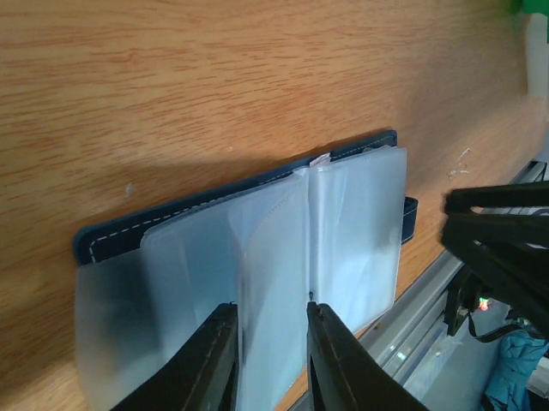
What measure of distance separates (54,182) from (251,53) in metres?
0.07

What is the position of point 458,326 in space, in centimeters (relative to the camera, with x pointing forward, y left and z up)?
(35.5, -19.9, -13.2)

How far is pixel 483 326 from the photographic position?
49.3 centimetres

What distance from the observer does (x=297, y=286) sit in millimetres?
140

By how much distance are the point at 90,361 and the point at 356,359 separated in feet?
0.24

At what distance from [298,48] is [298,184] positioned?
49mm

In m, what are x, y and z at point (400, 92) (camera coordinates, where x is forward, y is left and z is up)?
(0.177, -0.068, 0.059)

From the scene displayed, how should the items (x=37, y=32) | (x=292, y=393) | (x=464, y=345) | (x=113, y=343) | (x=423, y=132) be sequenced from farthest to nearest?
(x=464, y=345) > (x=423, y=132) > (x=292, y=393) > (x=113, y=343) > (x=37, y=32)

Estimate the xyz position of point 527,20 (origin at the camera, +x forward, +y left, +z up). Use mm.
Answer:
(302, -232, 165)

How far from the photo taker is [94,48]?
0.251ft

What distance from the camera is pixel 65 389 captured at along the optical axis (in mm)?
91

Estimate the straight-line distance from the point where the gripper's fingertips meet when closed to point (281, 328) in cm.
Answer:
4.8

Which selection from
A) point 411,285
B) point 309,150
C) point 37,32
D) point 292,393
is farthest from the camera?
point 411,285

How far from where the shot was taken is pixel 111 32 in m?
0.08

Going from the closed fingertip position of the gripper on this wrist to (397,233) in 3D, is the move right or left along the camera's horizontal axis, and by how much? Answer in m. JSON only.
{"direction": "right", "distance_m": 0.067}

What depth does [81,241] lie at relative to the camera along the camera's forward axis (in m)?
0.08

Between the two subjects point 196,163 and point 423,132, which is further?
point 423,132

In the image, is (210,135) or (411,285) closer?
(210,135)

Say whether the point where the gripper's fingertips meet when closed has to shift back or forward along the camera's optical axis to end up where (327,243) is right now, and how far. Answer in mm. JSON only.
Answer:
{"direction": "forward", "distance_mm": 48}

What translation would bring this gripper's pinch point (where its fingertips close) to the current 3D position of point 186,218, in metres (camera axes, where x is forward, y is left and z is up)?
(0.001, 0.025, 0.029)

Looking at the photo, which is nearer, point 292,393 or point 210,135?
point 210,135

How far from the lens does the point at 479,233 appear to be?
14.9cm

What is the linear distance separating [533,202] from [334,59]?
128 mm

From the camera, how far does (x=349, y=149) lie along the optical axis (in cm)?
15.1

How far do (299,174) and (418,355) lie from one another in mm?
264

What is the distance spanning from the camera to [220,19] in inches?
3.78

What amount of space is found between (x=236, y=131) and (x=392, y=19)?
0.10 m
